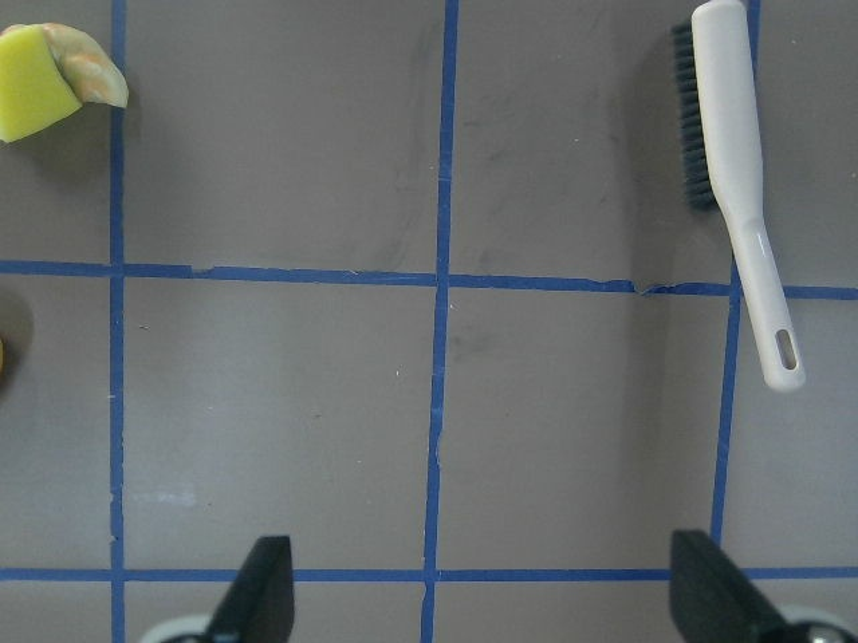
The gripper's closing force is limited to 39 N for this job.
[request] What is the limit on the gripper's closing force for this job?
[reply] 39 N
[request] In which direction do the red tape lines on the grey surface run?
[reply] The tape lines are blue, not red.
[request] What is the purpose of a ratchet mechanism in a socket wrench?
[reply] It allows a fastener to be turned in one direction while the handle swings back freely, without removing the socket.
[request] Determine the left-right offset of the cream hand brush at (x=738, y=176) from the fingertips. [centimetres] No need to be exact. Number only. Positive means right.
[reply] 20
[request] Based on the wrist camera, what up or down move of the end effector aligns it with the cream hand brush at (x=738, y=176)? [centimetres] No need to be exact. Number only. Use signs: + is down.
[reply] -13
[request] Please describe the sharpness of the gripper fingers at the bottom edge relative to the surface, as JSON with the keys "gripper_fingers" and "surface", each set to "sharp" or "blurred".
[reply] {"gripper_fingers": "blurred", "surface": "sharp"}
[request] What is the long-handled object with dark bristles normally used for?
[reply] It is normally used for sweeping or scrubbing dirt and debris from surfaces.
